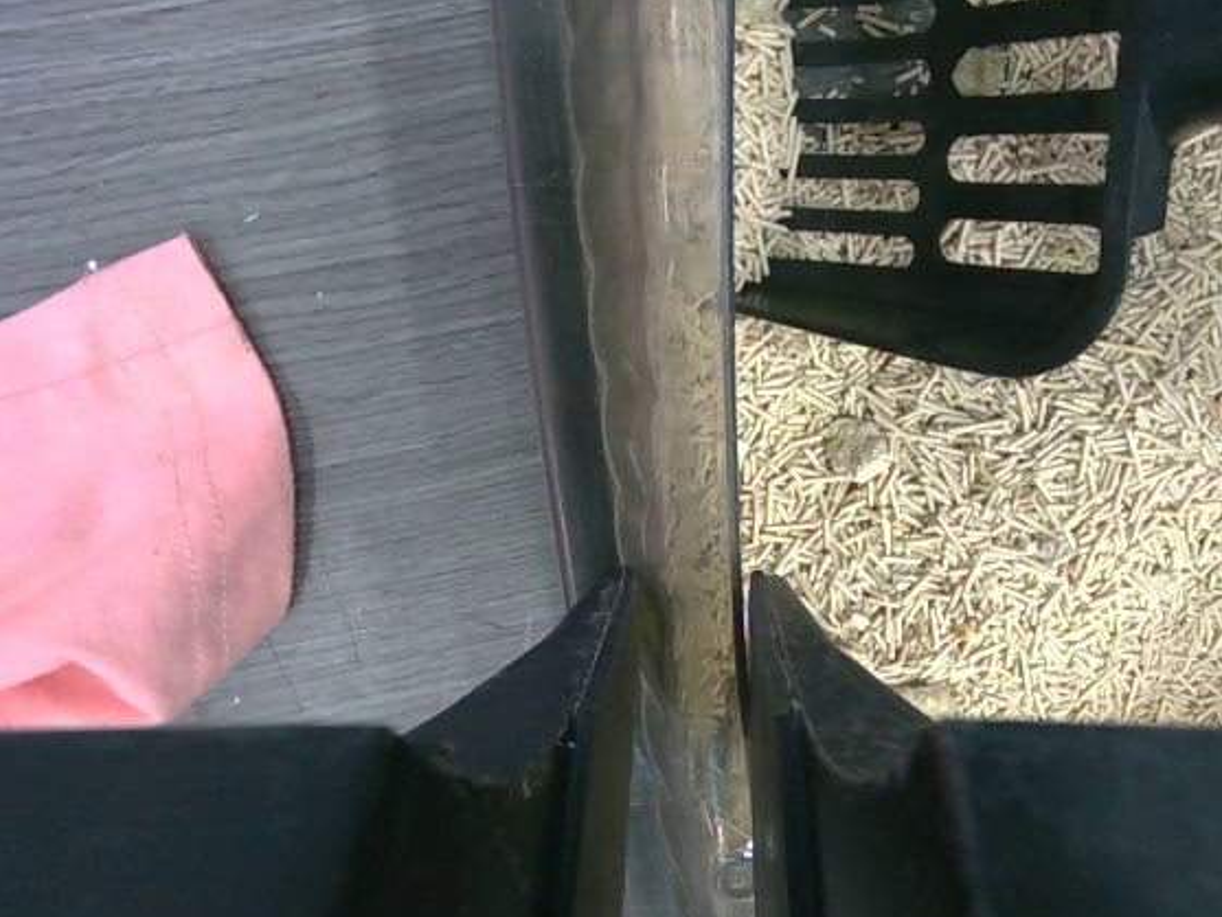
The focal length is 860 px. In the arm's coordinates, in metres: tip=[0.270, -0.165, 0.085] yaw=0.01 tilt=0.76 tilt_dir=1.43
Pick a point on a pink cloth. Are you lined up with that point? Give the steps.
Pink cloth: at (145, 496)
Going straight down, the gripper lands at: (687, 586)
Offset right in the image ≈ -0.112 m
Offset up in the image ≈ 0.009 m
Image right, in the arm's axes = (cos(yaw), sin(yaw)) = (cos(0.01), sin(0.01)) = (1.000, 0.010)
Image up, in the arm's axes = (-sin(yaw), cos(yaw)) = (-0.010, 1.000)
Move = offset right · image right + offset up · image up = -0.112 · (1.000, 0.010) + 0.009 · (-0.010, 1.000) = (-0.112, 0.008) m
New position = tip + move = (0.270, -0.165) + (-0.112, 0.008) = (0.158, -0.157) m
Distance to move = √((-0.112)² + 0.008²) = 0.112 m
Lined up (within 0.02 m)? 0.112 ≥ 0.02, so no
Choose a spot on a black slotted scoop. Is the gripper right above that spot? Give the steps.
Black slotted scoop: at (1209, 29)
Going straight down, the gripper lands at: (687, 586)
Offset right in the image ≈ 0.062 m
Offset up in the image ≈ 0.081 m
Image right, in the arm's axes = (cos(yaw), sin(yaw)) = (cos(0.01), sin(0.01)) = (1.000, 0.010)
Image up, in the arm's axes = (-sin(yaw), cos(yaw)) = (-0.010, 1.000)
Move = offset right · image right + offset up · image up = 0.062 · (1.000, 0.010) + 0.081 · (-0.010, 1.000) = (0.061, 0.082) m
New position = tip + move = (0.270, -0.165) + (0.061, 0.082) = (0.331, -0.083) m
Distance to move = √(0.061² + 0.082²) = 0.102 m
Lined up (within 0.02 m)? 0.102 ≥ 0.02, so no
